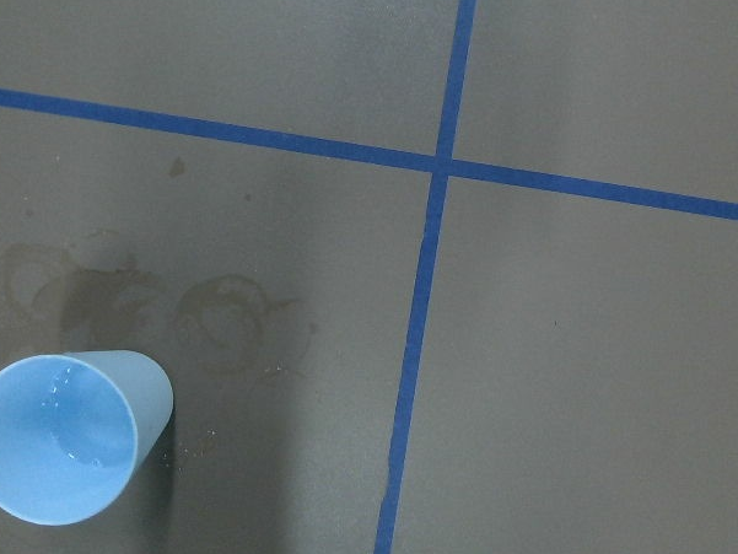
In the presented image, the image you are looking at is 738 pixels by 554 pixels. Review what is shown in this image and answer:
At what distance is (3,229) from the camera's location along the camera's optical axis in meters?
0.34

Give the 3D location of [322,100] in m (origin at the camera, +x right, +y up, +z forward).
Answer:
(-0.028, 0.105, 0.335)

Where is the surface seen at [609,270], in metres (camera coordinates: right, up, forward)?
(0.146, 0.004, 0.341)

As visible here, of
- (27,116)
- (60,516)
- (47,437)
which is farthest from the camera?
(27,116)

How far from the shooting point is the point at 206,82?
1.094 ft

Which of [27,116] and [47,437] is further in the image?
[27,116]

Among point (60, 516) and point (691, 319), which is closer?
point (60, 516)

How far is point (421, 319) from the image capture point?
341mm

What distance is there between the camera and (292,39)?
333 millimetres

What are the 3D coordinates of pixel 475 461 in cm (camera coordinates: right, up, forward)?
(6.5, -11.2, 34.4)

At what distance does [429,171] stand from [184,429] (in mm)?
212

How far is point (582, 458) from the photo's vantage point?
13.58 inches

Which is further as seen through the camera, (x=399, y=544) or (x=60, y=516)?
(x=399, y=544)

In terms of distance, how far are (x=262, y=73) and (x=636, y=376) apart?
290 mm

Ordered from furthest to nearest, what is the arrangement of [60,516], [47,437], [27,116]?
1. [27,116]
2. [47,437]
3. [60,516]

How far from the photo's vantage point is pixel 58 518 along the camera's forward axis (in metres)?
0.26

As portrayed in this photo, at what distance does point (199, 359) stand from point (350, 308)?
0.10m

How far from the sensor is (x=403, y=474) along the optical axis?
0.34 m

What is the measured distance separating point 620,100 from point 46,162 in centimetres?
34.4

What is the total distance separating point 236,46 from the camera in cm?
33.3

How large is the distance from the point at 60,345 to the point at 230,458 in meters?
0.12

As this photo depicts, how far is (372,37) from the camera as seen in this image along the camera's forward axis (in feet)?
1.09

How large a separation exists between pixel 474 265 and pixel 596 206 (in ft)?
0.27
